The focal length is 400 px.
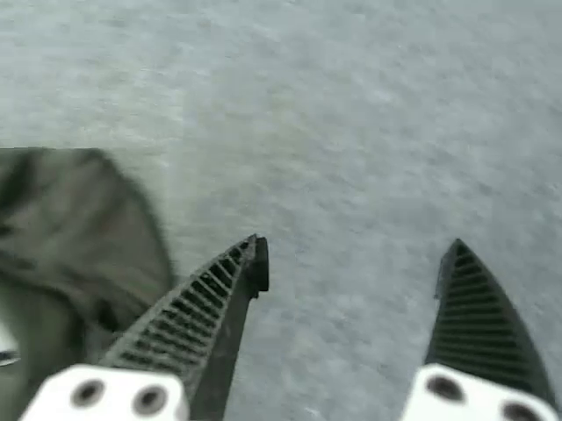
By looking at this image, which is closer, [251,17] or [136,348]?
[136,348]

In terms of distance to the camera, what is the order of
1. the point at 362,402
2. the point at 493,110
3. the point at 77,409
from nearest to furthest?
the point at 77,409
the point at 362,402
the point at 493,110

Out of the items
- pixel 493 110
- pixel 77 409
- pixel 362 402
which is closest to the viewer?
pixel 77 409

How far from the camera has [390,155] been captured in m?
0.258

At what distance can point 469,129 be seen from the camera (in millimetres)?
258

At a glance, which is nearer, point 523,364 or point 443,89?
point 523,364

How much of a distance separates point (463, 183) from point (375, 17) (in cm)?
13.3

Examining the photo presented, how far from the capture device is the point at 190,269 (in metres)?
0.249

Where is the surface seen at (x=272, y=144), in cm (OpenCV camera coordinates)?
(-0.2, -4.0, 26.7)

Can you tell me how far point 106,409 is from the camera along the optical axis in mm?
71

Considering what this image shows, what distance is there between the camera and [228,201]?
25.9cm

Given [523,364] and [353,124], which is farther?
[353,124]

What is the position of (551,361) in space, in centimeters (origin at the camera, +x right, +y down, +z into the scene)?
(15.5, 8.8, 22.3)

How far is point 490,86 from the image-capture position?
10.40 inches

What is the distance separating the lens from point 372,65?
0.904ft

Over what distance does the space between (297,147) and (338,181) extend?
0.118ft

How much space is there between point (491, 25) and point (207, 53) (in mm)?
198

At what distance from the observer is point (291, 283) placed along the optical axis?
24.3 centimetres

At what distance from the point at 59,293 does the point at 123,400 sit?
21.2 cm

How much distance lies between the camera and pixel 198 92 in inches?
11.07

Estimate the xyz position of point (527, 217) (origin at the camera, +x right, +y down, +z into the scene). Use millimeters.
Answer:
(152, 8, 243)

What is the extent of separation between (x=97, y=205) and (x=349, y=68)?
0.639 ft

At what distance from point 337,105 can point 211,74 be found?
0.303ft
